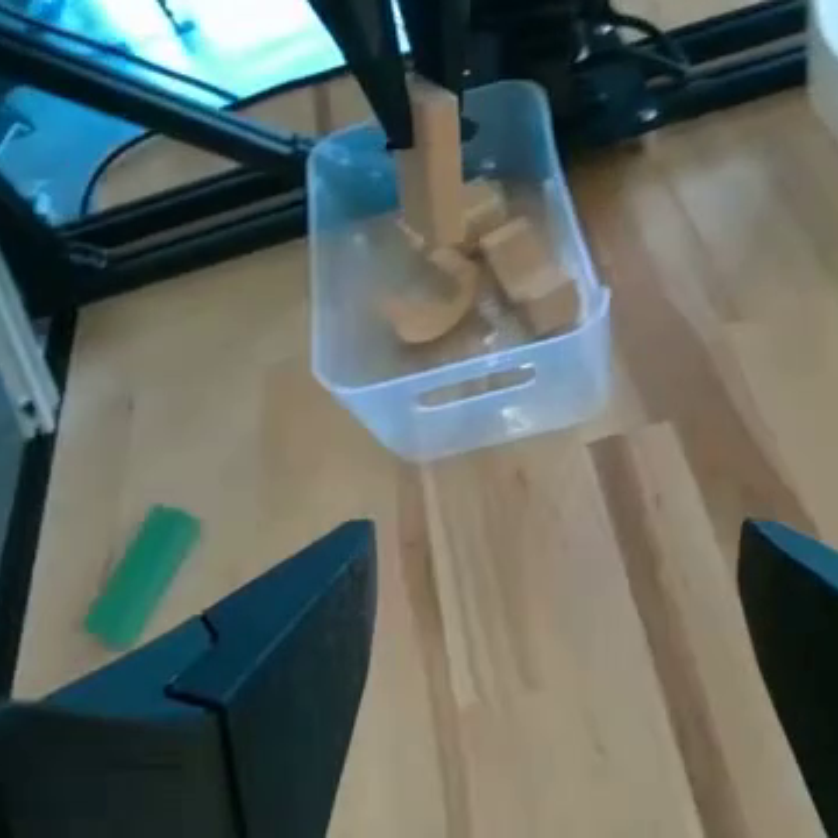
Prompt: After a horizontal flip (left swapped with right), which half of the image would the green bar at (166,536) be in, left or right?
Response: Right.

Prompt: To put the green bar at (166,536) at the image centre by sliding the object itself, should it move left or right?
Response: Right.

